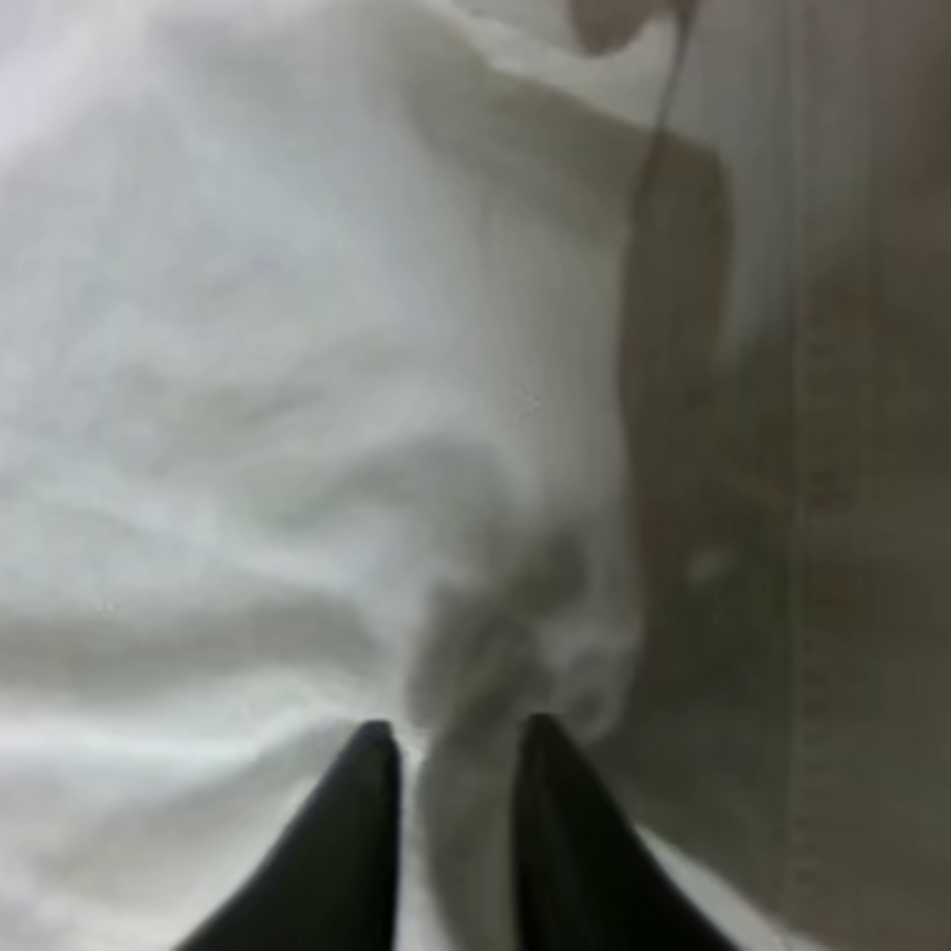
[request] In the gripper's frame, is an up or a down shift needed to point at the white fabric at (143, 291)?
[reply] Go up.
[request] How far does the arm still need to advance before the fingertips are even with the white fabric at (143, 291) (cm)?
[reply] About 5.7 cm along the axis.
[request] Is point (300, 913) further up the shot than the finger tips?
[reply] No.
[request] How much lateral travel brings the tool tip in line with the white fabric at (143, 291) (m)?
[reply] Close to 0.048 m left.
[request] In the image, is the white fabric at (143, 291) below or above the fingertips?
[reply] In the image, the white fabric at (143, 291) is above the fingertips.
